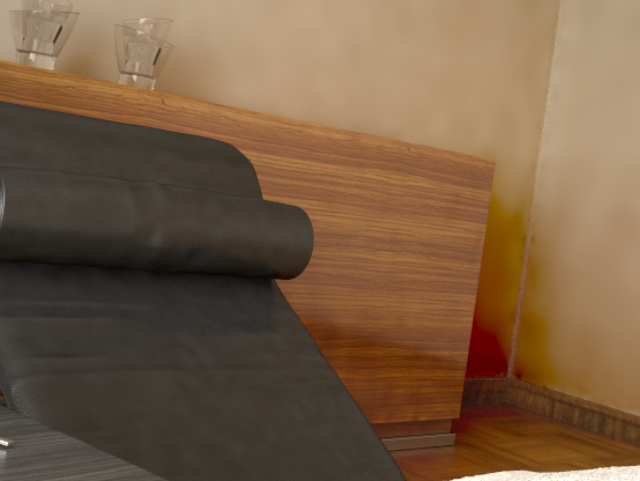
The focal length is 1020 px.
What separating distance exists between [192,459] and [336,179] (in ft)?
4.92

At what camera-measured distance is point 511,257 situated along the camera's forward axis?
4032 millimetres

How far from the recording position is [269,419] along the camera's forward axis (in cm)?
153

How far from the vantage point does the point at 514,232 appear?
4.03 metres

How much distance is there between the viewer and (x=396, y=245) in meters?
2.99

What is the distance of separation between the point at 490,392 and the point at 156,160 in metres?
2.58

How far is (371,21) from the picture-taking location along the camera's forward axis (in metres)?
3.39

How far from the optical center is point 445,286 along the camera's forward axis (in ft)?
10.3

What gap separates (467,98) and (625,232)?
77cm

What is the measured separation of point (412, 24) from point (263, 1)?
65 cm

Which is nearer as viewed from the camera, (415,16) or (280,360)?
(280,360)

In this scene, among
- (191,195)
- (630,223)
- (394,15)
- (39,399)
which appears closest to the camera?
(39,399)

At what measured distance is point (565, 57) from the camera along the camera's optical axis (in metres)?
4.00

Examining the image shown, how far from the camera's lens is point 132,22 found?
2.49m

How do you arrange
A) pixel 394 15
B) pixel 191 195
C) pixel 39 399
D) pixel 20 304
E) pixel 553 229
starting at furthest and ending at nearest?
pixel 553 229 → pixel 394 15 → pixel 191 195 → pixel 20 304 → pixel 39 399

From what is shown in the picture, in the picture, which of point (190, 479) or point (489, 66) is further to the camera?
point (489, 66)

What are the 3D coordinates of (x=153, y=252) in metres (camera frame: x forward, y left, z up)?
(1.58, 0.25, -0.02)

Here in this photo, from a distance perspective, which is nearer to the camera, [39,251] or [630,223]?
[39,251]

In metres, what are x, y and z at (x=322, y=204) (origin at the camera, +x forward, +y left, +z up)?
(2.78, -0.01, 0.10)

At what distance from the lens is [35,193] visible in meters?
1.45

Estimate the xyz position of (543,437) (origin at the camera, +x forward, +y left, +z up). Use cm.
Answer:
(358, -77, -67)

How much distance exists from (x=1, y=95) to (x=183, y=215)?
0.78 m

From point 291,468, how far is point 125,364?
0.27 m
